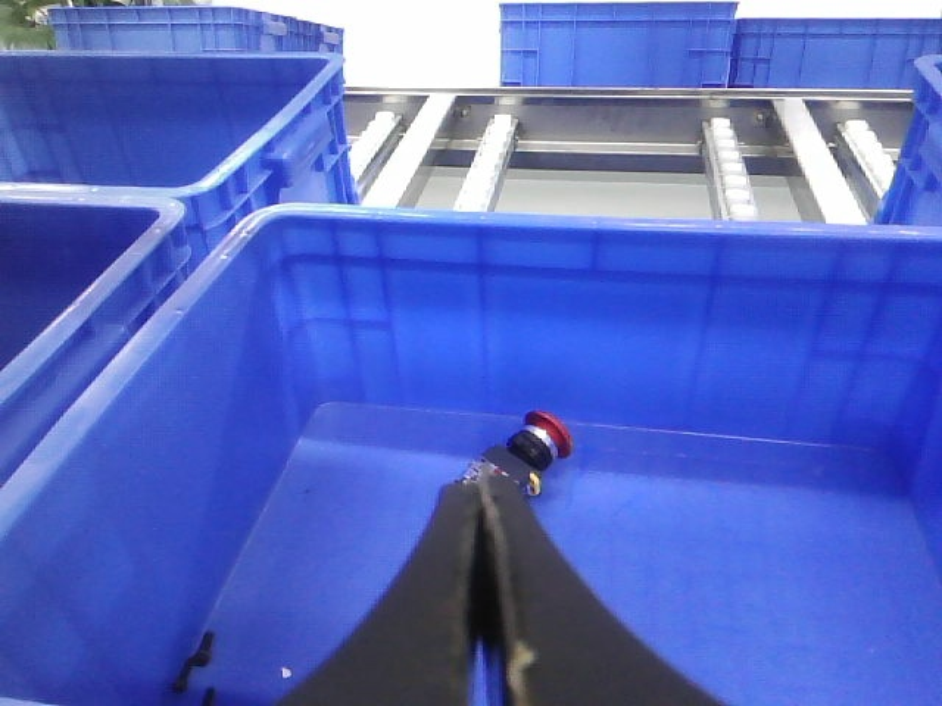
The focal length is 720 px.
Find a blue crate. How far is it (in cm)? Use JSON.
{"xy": [574, 43], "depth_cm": 137.0}
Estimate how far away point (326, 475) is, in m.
0.488
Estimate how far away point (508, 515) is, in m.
0.099
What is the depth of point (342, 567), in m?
0.430
